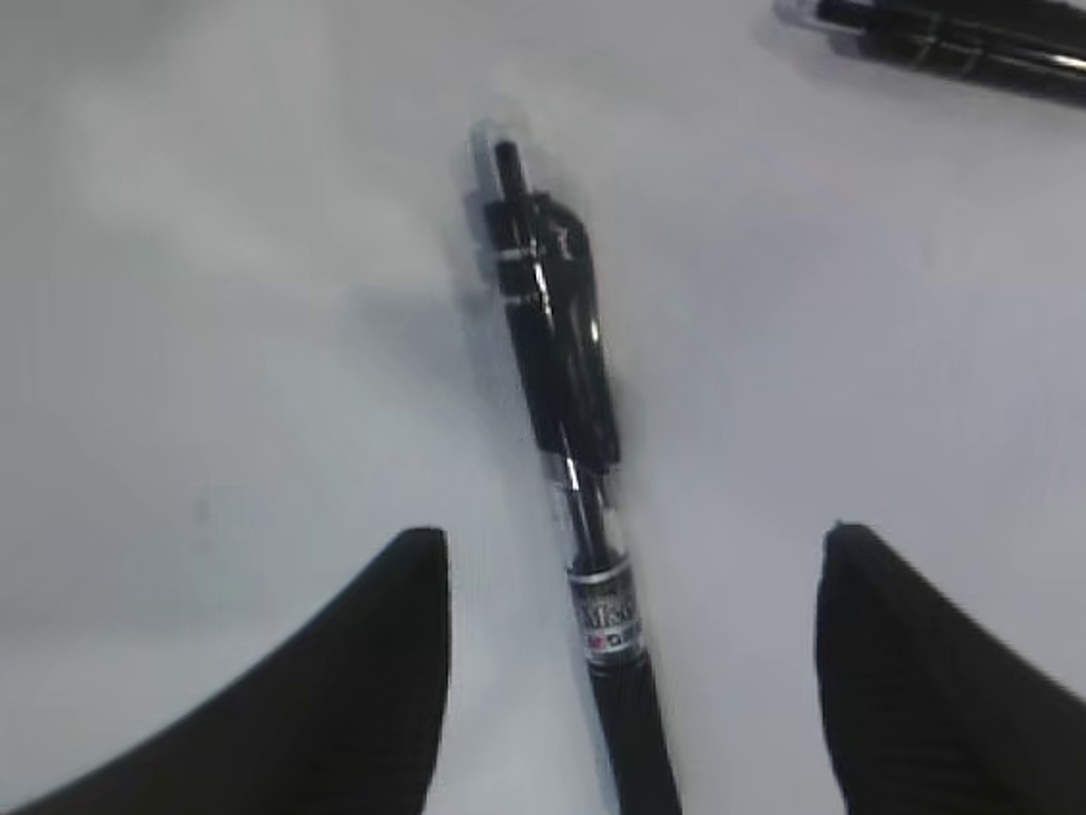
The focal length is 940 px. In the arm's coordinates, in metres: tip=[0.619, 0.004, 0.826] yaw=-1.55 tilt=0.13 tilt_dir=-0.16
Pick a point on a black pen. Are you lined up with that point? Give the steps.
Black pen: pixel (950, 22)
Where the gripper would land: (624, 467)
Error right in the picture ≈ 0.050 m
Error up in the picture ≈ 0.074 m
Picture right, in the arm's axes = (cos(yaw), sin(yaw)) = (cos(-1.55), sin(-1.55)) = (0.021, -1.000)
Picture up, in the arm's axes = (-sin(yaw), cos(yaw)) = (1.000, 0.021)
Move = error right × picture right + error up × picture up = 0.050 × (0.021, -1.000) + 0.074 × (1.000, 0.021) = (0.075, -0.048) m
New position = tip + move = (0.619, 0.004) + (0.075, -0.048) = (0.694, -0.044) m
Distance to move = √(0.075² + (-0.048)²) = 0.089 m
Lined up (within 0.02 m)? 0.089 ≥ 0.02, so no
